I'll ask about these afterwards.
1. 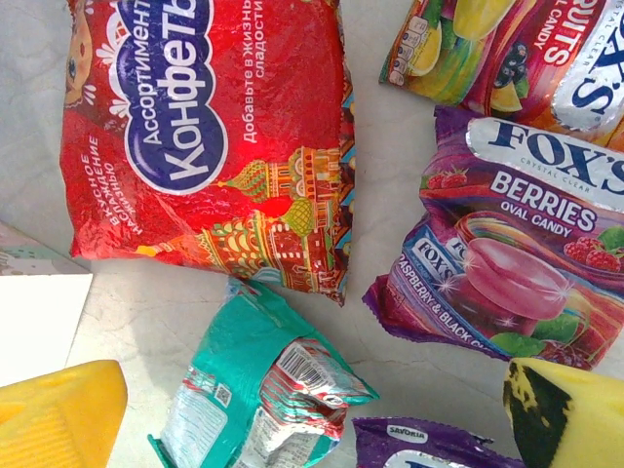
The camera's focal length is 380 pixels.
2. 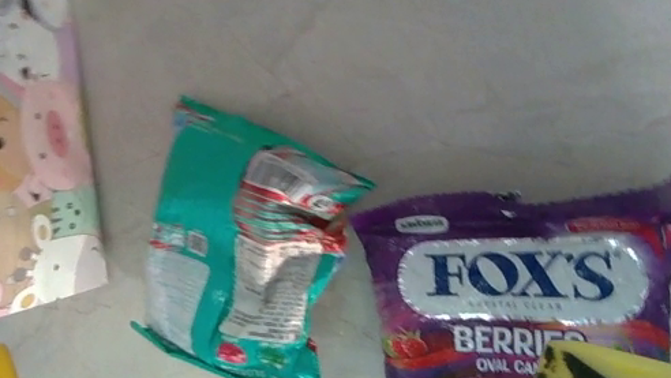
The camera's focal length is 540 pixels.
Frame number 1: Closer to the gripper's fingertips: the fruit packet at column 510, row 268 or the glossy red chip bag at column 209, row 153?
fruit packet
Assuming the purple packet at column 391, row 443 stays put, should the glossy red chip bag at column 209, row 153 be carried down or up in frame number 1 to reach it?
down
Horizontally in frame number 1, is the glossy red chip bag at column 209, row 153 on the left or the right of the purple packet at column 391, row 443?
left
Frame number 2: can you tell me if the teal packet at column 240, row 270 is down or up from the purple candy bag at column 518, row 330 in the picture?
up
